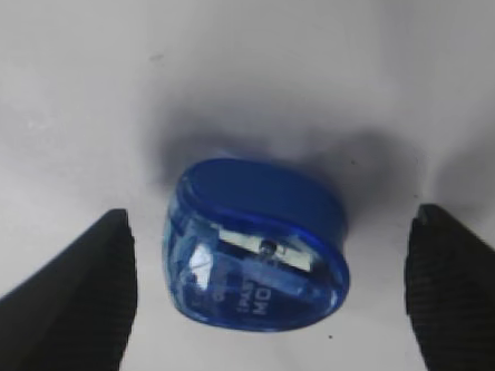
Q1. Estimate how far the blue pencil sharpener @ (253, 247) sits to the left or right of the gripper tips.
A1. Left 0.3cm.

Q2. Estimate how far from the lens the blue pencil sharpener @ (253, 247) is.
A2. Roughly 11.2cm.

